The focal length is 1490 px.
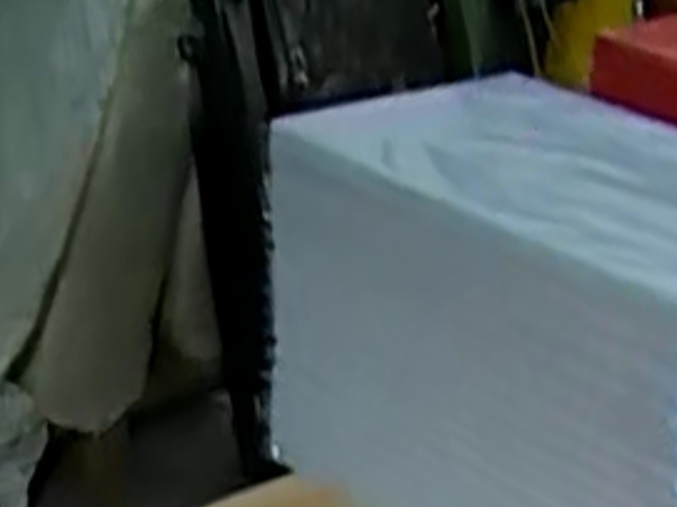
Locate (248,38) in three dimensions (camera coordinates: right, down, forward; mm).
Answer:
(-131, -314, 2210)

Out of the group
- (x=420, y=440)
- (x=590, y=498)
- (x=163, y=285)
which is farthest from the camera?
(x=163, y=285)

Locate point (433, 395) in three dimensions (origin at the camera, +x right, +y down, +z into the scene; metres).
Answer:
(0.053, 0.080, 0.830)

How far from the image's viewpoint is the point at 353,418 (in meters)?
0.865

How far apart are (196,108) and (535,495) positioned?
143.8 centimetres

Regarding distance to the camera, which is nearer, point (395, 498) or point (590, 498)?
point (590, 498)

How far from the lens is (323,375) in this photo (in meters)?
0.876

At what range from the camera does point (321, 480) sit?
0.891m

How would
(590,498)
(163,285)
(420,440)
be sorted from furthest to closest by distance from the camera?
(163,285) → (420,440) → (590,498)

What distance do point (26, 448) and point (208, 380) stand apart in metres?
0.400

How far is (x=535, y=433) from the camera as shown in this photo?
78.8cm

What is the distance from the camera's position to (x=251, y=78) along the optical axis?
7.187 feet

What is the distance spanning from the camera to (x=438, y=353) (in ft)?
2.671

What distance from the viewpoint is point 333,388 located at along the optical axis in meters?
0.874

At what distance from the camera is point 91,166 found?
1991mm

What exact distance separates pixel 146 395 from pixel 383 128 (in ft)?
4.826

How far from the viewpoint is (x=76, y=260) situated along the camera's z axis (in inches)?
79.47

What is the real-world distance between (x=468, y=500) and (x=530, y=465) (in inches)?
1.90

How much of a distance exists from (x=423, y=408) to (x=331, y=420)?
69 millimetres

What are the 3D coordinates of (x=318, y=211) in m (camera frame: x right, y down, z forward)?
(-0.011, -0.023, 0.824)

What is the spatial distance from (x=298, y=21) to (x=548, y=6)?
778 millimetres

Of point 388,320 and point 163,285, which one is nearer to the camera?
point 388,320
